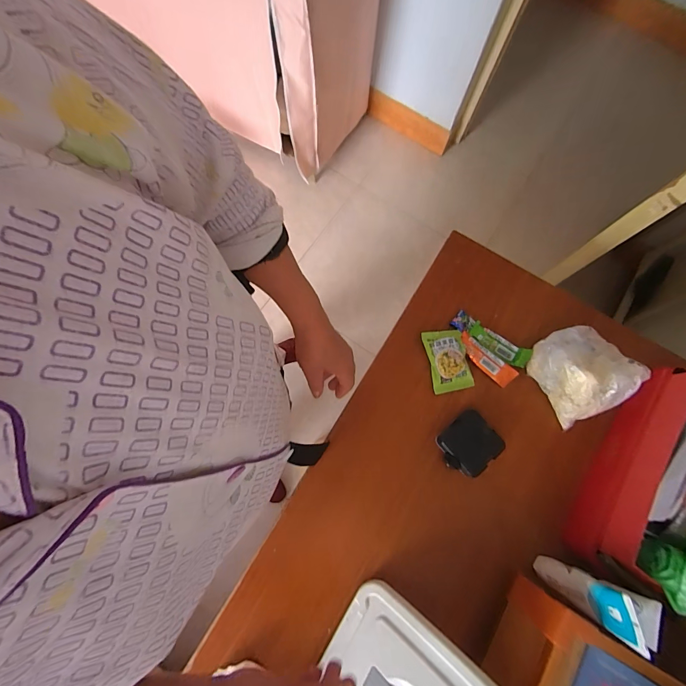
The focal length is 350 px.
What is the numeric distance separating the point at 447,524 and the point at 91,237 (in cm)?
52.7

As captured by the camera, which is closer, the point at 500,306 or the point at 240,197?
the point at 240,197

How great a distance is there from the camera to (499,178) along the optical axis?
1737mm

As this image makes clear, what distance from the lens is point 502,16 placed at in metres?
1.211

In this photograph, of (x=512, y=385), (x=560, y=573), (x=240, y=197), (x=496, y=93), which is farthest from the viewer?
(x=496, y=93)

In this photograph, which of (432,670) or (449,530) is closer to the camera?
(432,670)

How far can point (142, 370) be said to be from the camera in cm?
16.8

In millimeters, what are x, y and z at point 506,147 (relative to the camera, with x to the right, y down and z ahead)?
(866, -1035, 1869)

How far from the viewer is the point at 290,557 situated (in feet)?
1.637

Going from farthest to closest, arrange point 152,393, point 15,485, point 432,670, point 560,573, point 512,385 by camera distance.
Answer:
point 512,385, point 560,573, point 432,670, point 152,393, point 15,485

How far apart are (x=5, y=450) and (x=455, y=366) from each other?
1.677 ft

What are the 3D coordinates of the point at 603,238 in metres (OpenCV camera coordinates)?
(0.533, -0.214, 0.720)

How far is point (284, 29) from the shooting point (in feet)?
3.139

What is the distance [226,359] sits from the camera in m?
0.219

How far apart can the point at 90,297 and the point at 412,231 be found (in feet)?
4.775

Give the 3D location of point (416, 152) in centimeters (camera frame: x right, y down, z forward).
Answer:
(32.3, -83.9, 154.9)

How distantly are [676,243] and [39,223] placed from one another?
5.869 feet

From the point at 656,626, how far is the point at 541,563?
12.4cm

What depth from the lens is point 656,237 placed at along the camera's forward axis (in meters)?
1.347

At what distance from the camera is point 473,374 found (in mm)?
556

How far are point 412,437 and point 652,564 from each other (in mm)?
304

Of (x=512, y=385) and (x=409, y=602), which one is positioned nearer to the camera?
(x=409, y=602)

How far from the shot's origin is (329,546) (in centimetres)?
50.1
